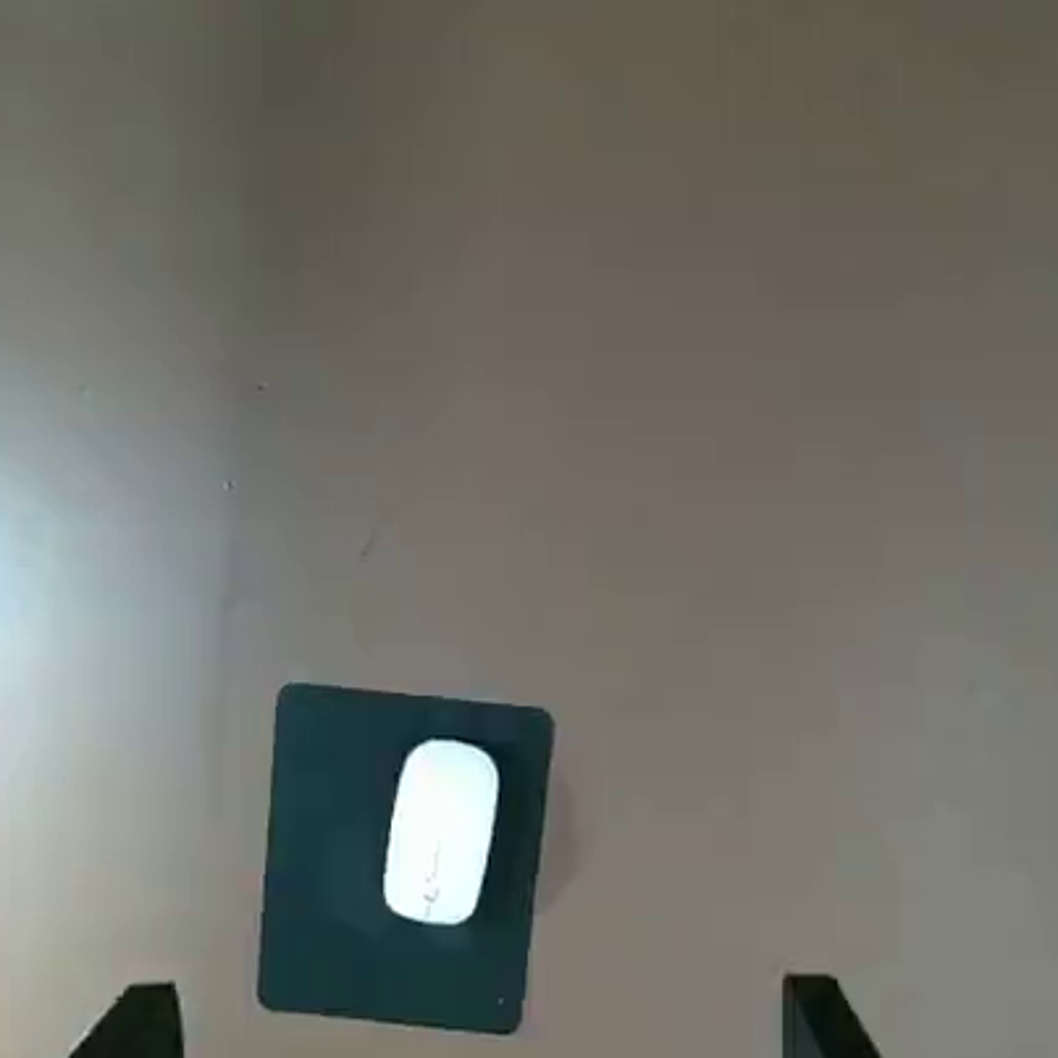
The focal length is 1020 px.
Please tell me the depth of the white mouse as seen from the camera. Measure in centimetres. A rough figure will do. 58
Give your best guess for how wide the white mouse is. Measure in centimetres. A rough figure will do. 6
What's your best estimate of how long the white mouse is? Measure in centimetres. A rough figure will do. 11
